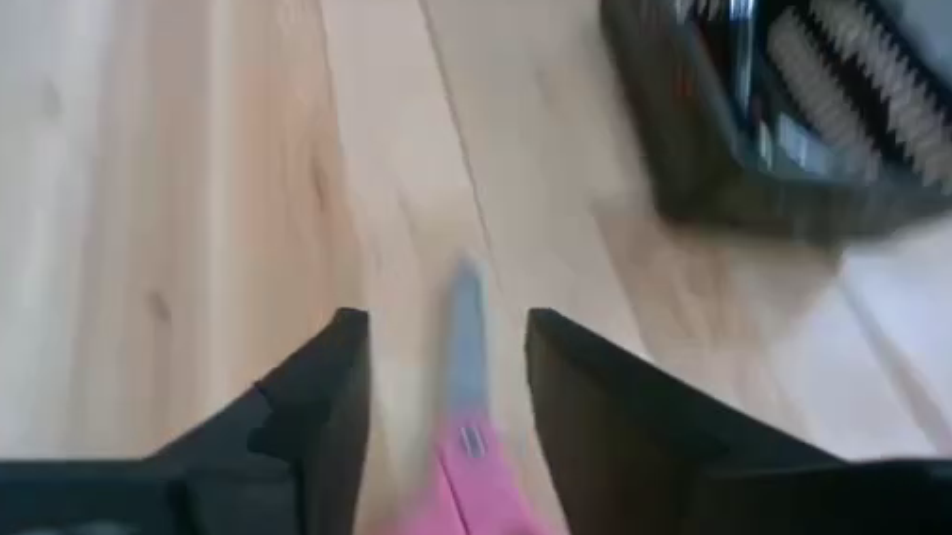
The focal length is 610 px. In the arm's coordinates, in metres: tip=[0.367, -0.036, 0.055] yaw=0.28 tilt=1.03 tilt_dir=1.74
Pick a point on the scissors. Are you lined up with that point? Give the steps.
Scissors: pixel (470, 524)
Going straight down, the gripper lands at: (396, 456)
Error right in the image ~ 0.018 m
Error up in the image ~ -0.017 m
Image right, in the arm's axes = (cos(yaw), sin(yaw)) = (cos(0.28), sin(0.28)) = (0.961, 0.276)
Image up, in the arm's axes = (-sin(yaw), cos(yaw)) = (-0.276, 0.961)
Move = error right * image right + error up * image up = 0.018 * (0.961, 0.276) + (-0.017) * (-0.276, 0.961) = (0.022, -0.011) m
Goal = tip + move = (0.367, -0.036) + (0.022, -0.011) = (0.389, -0.047) m
Distance to move = sqrt(0.022**2 + (-0.011)**2) = 0.025 m
Lined up (within 0.02 m)? 0.025 >= 0.02, so no
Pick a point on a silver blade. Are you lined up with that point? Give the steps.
Silver blade: pixel (466, 338)
Going straight down, the gripper lands at: (396, 456)
Error right in the image ~ 0.021 m
Error up in the image ~ 0.037 m
Image right, in the arm's axes = (cos(yaw), sin(yaw)) = (cos(0.28), sin(0.28)) = (0.961, 0.276)
Image up, in the arm's axes = (-sin(yaw), cos(yaw)) = (-0.276, 0.961)
Move = error right * image right + error up * image up = 0.021 * (0.961, 0.276) + 0.037 * (-0.276, 0.961) = (0.010, 0.041) m
Goal = tip + move = (0.367, -0.036) + (0.010, 0.041) = (0.377, 0.005) m
Distance to move = sqrt(0.010**2 + 0.041**2) = 0.042 m
Lined up (within 0.02 m)? 0.042 >= 0.02, so no
